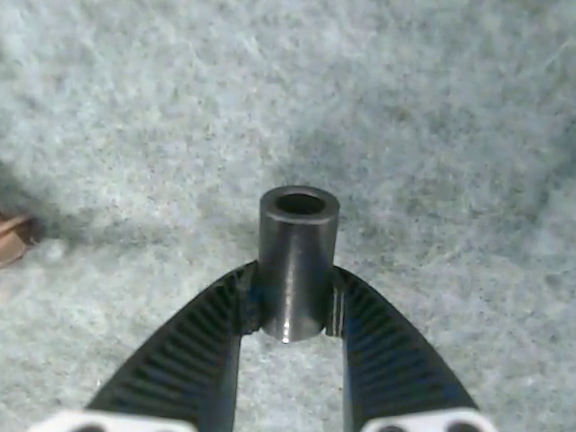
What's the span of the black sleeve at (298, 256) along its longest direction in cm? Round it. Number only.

4

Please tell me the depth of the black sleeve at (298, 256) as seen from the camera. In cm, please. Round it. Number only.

11

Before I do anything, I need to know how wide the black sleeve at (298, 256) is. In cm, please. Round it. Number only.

2

